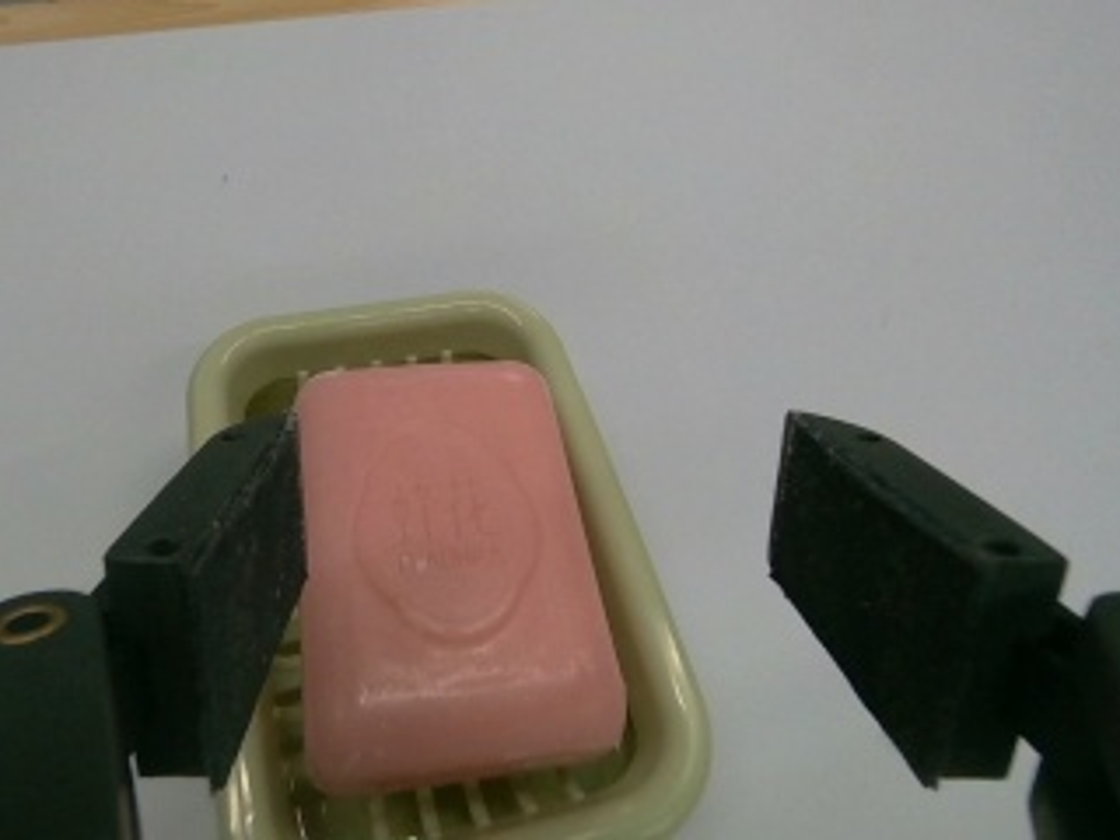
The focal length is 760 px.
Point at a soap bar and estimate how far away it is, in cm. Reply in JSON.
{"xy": [460, 659], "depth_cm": 12.3}
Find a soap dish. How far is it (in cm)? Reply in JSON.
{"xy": [621, 796], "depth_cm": 12.9}
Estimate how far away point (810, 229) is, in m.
0.252
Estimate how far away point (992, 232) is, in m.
0.257
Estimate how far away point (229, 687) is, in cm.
7.4
